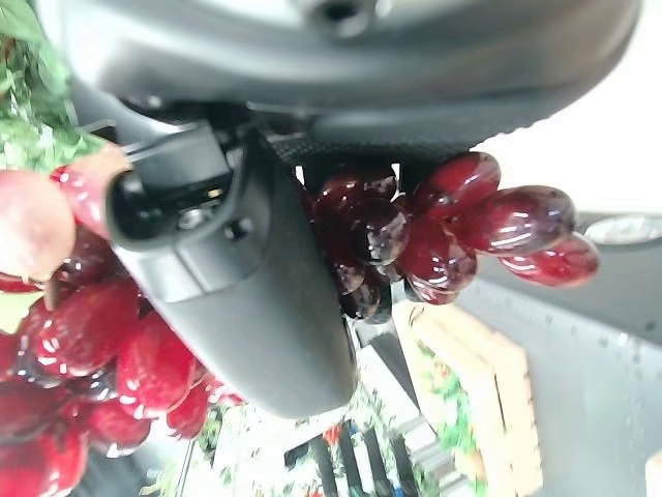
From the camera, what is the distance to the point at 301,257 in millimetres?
67

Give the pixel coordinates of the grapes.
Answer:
(445, 227)

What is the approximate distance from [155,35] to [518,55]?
5.4 cm

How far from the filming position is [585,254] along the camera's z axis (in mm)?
104

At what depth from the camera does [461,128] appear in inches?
2.71

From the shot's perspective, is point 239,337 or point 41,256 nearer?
point 239,337

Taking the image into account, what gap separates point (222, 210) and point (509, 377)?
70.1cm

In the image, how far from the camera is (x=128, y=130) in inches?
2.19

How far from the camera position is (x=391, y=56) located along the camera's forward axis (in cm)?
5.1

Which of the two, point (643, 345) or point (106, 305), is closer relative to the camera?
point (106, 305)

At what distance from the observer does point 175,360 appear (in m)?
0.101

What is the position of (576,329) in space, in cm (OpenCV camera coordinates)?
(39.8, 11.5, 50.7)

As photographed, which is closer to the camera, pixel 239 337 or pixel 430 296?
pixel 239 337

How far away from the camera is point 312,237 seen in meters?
0.075

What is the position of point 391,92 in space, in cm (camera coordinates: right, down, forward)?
(1.1, -3.0, 5.8)

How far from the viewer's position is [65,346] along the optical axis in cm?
9.0

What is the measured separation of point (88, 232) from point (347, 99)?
9.1 cm

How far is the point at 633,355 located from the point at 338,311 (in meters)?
0.552
